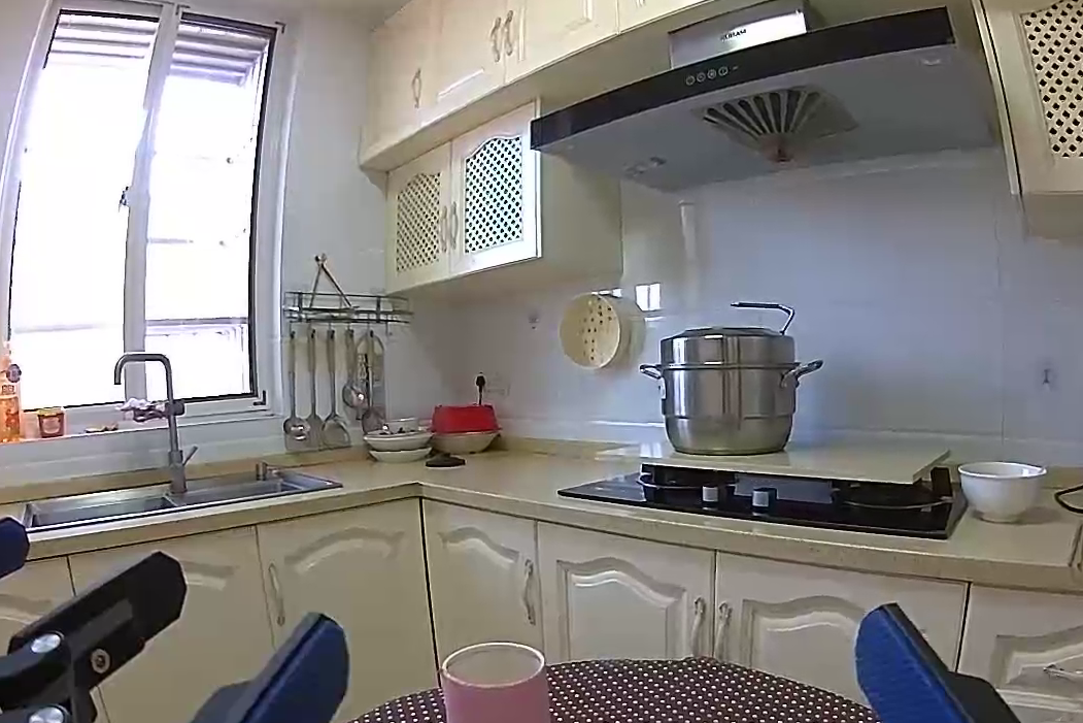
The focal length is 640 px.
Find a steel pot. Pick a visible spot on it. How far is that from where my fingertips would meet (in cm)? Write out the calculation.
Where the fingertips would meet: pixel (610, 612), depth ≈ 12.9 cm
Steel pot: pixel (728, 380), depth ≈ 117.4 cm
Forward = object depth - fingertip depth = 117.4 - 12.9 = 104.5 cm
Right of the fingertips ≈ 22.9 cm
Down from the fingertips ≈ -14.2 cm
Distance = sqrt(forward^2 + right^2 + down^2) = sqrt(104.5^2 + 22.9^2 + (-14.2)^2) = 107.9 cm
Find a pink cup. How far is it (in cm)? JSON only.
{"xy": [498, 710], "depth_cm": 43.2}
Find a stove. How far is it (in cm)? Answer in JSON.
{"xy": [927, 510], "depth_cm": 97.0}
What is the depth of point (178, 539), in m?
1.074
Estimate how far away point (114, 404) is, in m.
1.378
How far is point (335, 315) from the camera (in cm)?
194.0
